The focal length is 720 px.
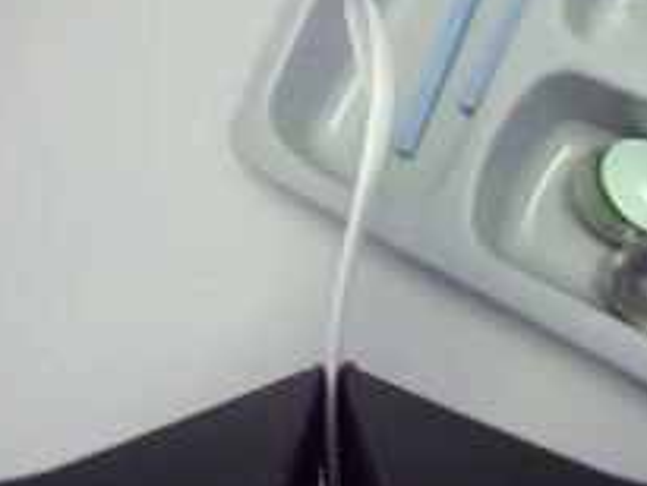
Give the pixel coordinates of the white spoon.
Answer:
[373, 74]

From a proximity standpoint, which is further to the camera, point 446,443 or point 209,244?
point 209,244

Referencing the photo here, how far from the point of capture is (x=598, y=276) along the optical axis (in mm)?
207

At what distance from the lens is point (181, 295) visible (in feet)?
0.932

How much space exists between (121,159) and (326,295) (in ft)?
0.408

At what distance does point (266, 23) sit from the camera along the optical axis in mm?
292

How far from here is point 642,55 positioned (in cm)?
20.5

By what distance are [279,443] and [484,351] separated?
0.537 ft

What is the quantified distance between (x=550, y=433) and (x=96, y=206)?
218 mm

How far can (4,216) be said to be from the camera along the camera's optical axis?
1.147 ft

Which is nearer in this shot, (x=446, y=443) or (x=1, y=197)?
(x=446, y=443)

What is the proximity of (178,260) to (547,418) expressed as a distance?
157 mm

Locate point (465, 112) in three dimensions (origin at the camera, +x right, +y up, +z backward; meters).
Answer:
(0.049, 0.045, -0.239)

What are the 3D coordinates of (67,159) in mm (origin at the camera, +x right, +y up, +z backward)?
(-125, 40, -334)

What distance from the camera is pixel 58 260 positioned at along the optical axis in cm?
32.3

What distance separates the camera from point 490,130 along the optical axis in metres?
0.197

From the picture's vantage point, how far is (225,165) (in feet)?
0.938

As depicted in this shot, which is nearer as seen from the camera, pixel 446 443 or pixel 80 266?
pixel 446 443
